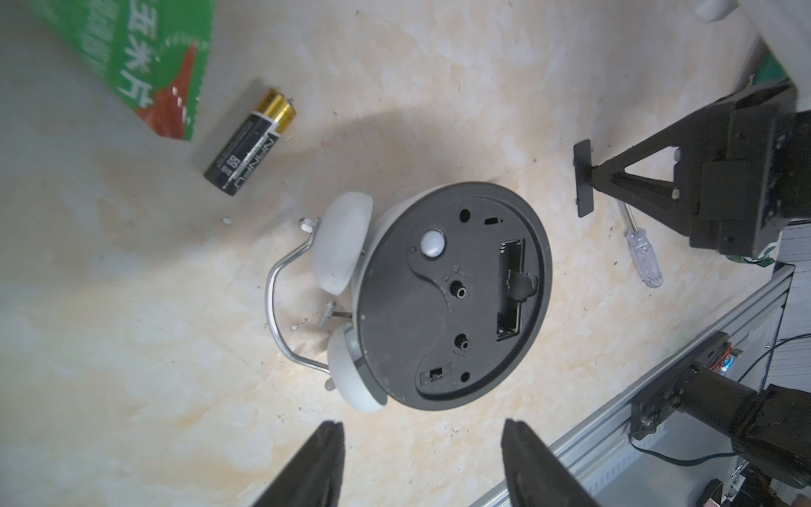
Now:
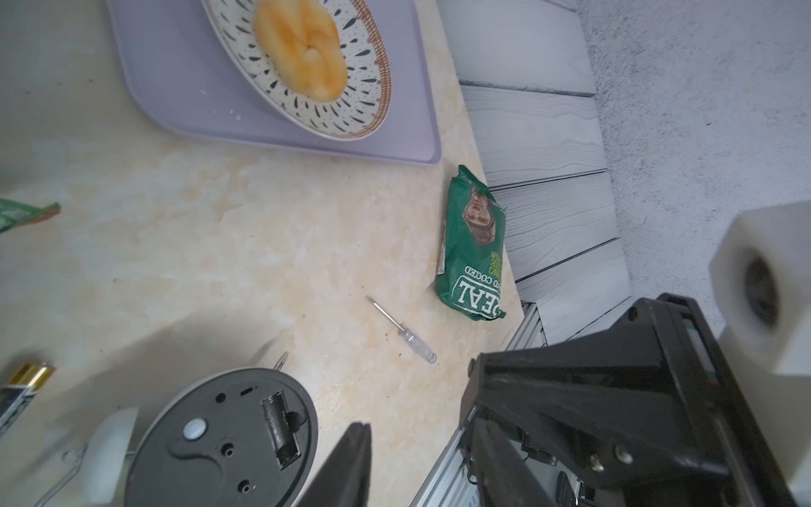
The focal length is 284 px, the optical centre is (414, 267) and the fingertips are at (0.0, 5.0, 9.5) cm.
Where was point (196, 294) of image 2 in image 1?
[434, 73]
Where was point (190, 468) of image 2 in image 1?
[422, 292]
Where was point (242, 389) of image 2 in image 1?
[487, 216]
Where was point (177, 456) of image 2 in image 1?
[412, 270]
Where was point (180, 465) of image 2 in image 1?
[414, 283]
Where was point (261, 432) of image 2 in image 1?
[491, 284]
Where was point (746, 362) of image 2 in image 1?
out of view
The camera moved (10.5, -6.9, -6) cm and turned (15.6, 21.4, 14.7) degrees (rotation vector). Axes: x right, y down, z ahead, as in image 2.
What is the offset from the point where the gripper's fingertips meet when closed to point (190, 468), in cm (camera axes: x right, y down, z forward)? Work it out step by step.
Same point in image 1: (422, 292)
Lens distortion: small
Without the rotation = (422, 292) rotated by (-15.6, -21.4, -14.7) degrees = (327, 390)
Disparity in x = 327 - 190 = 137 px
Pixels from centre = 327 - 414 = -87 px
Depth = (focal length * move right - pixels from centre * move ahead) / disparity = (284 * 10.5 - (-87) * (-6)) / 137 = (2982 - 522) / 137 = 2460 / 137 = 18.0 cm
Right of the camera ≈ -14.3 cm
Down from the camera ≈ 11.9 cm
From the fingertips = (right, down, depth) - fingertips = (-14.3, 11.9, 18.0) - (0.0, 5.0, 9.5) = (-14.3, 6.9, 8.5) cm
Between the fingers? no
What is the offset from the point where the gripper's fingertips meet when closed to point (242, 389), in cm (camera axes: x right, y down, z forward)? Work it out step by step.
Same point in image 1: (487, 216)
Lens distortion: small
Without the rotation = (487, 216) rotated by (-15.6, -21.4, -14.7) degrees = (375, 291)
Disparity in x = 375 - 242 = 133 px
Pixels from centre = 375 - 414 = -39 px
Depth = (focal length * move right - pixels from centre * move ahead) / disparity = (284 * 10.5 - (-39) * (-6)) / 133 = (2982 - 234) / 133 = 2748 / 133 = 20.7 cm
Right of the camera ≈ -12.6 cm
Down from the camera ≈ 8.3 cm
From the fingertips = (right, down, depth) - fingertips = (-12.6, 8.3, 20.7) - (0.0, 5.0, 9.5) = (-12.6, 3.3, 11.2) cm
Between the fingers? no
